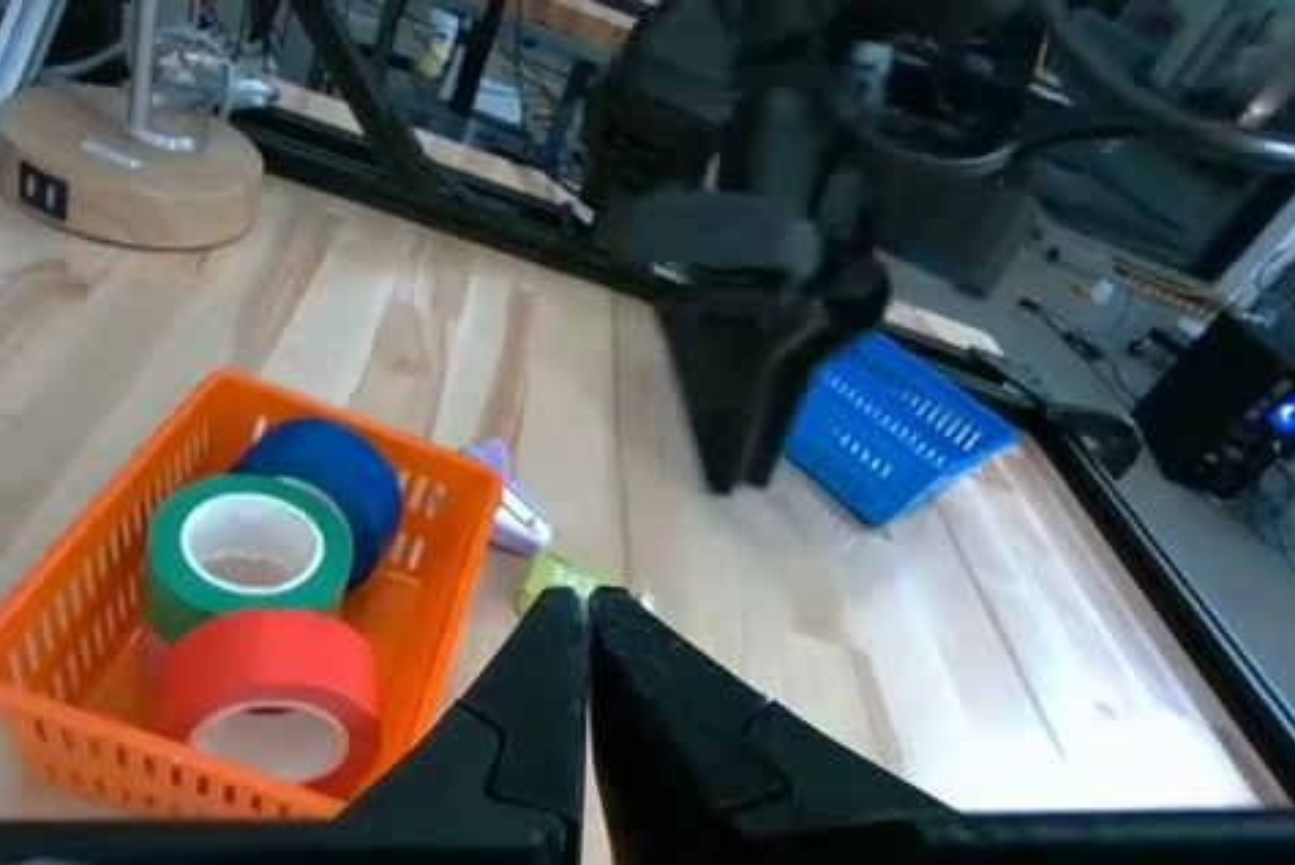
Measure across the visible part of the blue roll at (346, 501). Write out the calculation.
Real size: about 5.6 cm
Opposite edges: (273, 428), (389, 544)
Size in pixels = sqrt((389 - 273)^2 + (544 - 428)^2) = 164 px
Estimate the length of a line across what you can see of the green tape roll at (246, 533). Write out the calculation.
Real size: about 6.1 cm
Opposite edges: (148, 567), (349, 531)
Size in pixels = sqrt((349 - 148)^2 + (567 - 531)^2) = 204 px
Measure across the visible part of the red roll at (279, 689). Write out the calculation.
Real size: about 5.8 cm
Opposite edges: (168, 655), (377, 719)
Size in pixels = sqrt((377 - 168)^2 + (719 - 655)^2) = 219 px
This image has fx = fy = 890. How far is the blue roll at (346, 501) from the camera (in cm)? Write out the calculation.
Distance from the camera = focal length * real size / size in pixels = 890 * 5.6 / 164 = 30.4 cm
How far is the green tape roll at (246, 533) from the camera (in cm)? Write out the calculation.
Distance from the camera = focal length * real size / size in pixels = 890 * 6.1 / 204 = 26.6 cm
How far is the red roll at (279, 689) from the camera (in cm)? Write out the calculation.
Distance from the camera = focal length * real size / size in pixels = 890 * 5.8 / 219 = 23.6 cm
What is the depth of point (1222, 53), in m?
4.054
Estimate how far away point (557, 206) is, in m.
0.653
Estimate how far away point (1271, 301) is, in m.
3.351
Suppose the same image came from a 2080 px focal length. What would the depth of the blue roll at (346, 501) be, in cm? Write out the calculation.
Distance from the camera = focal length * real size / size in pixels = 2080 * 5.6 / 164 = 71.0 cm
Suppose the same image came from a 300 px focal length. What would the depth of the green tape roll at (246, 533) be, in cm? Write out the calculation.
Distance from the camera = focal length * real size / size in pixels = 300 * 6.1 / 204 = 9.0 cm
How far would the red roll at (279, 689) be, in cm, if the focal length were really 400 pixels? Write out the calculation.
Distance from the camera = focal length * real size / size in pixels = 400 * 5.8 / 219 = 10.6 cm
